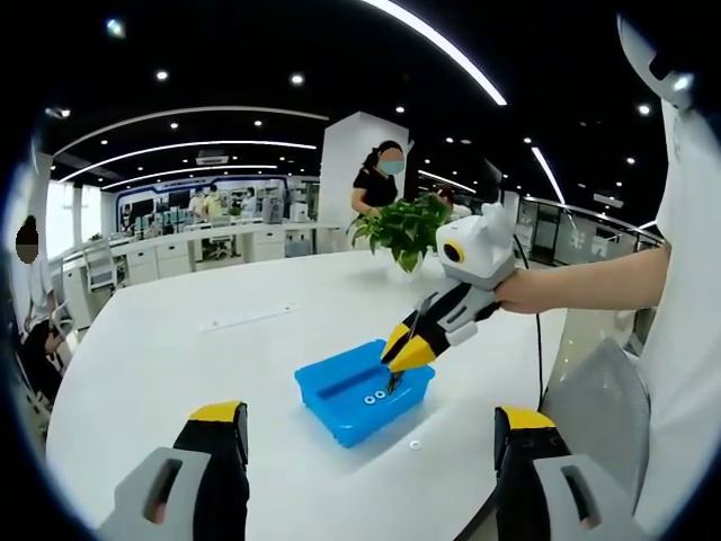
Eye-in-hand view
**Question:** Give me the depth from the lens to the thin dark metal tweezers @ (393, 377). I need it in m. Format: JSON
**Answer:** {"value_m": 0.25}

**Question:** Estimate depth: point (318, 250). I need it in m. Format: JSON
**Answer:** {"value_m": 3.58}

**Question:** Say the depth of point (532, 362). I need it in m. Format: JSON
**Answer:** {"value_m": 0.42}

